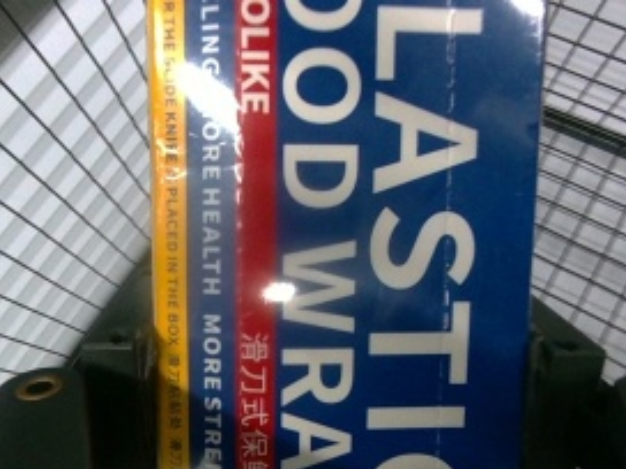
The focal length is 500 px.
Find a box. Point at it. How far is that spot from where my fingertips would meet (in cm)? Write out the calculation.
Where the fingertips would meet: at (305, 304), depth ≈ 11.2 cm
Box: at (346, 111), depth ≈ 6.0 cm
Ahead = object depth − fingertip depth = 6.0 − 11.2 = -5.2 cm
Right of the fingertips ≈ 0.1 cm
Down from the fingertips ≈ -2.6 cm
Straight-line distance = √(ahead² + right² + down²) = √((-5.2)² + 0.1² + (-2.6)²) = 5.8 cm
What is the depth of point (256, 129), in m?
0.06
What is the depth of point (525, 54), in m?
0.06
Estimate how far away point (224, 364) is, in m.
0.06
